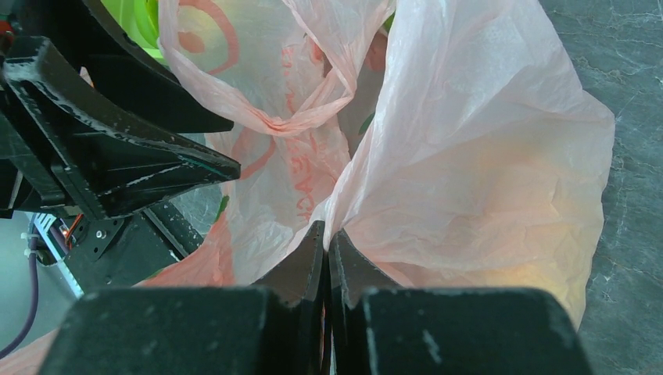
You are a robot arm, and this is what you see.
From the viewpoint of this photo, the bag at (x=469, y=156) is 8.4 inches away.
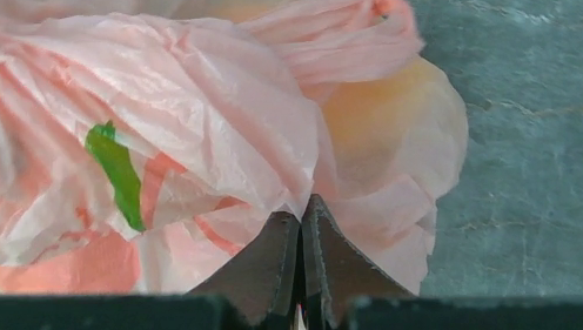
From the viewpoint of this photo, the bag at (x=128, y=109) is 5.9 inches away.
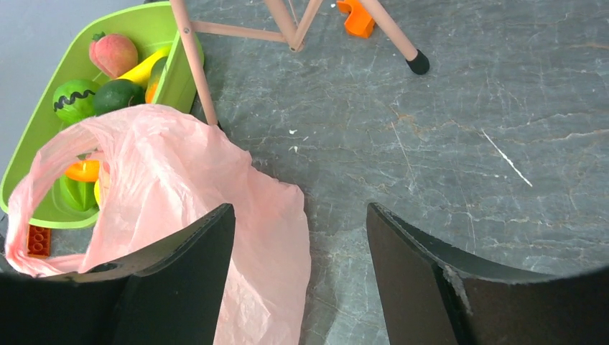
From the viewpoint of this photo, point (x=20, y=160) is 19.1 inches away.
